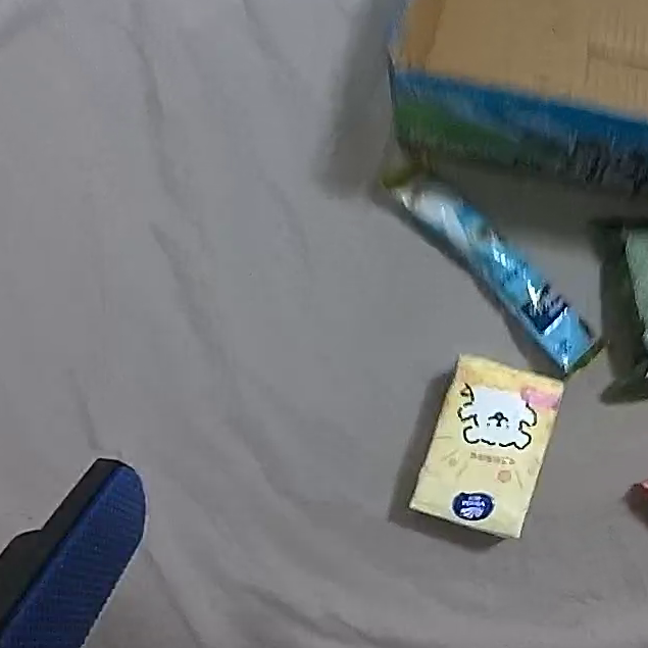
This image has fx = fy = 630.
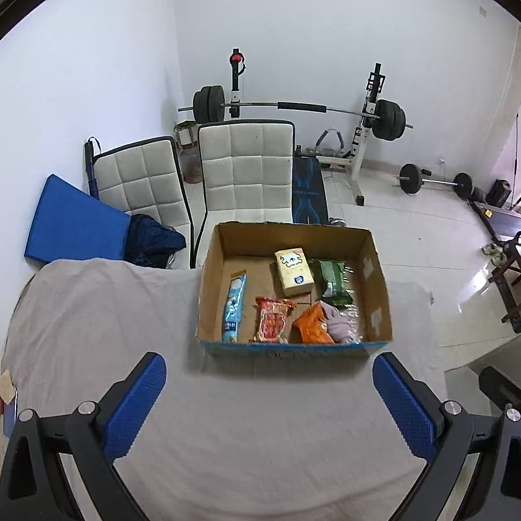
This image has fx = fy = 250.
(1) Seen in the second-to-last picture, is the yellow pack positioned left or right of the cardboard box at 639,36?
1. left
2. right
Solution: 1. left
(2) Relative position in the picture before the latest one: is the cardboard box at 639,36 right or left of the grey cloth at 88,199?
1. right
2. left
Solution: 1. right
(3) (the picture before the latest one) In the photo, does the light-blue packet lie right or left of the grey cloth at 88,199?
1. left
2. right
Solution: 2. right
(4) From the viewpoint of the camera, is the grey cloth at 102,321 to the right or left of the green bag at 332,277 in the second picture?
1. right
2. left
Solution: 2. left
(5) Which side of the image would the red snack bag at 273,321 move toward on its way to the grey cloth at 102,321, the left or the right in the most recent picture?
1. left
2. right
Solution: 1. left
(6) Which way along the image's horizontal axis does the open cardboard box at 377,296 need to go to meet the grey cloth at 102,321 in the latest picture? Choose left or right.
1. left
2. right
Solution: 1. left
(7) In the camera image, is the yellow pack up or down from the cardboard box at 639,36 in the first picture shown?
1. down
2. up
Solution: 1. down
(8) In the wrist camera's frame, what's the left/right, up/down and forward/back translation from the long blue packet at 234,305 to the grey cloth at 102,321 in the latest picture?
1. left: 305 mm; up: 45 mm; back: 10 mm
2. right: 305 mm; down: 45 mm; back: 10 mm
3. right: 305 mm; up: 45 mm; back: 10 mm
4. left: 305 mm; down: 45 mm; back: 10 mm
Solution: 4. left: 305 mm; down: 45 mm; back: 10 mm
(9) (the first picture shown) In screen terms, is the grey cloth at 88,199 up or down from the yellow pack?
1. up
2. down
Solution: 1. up
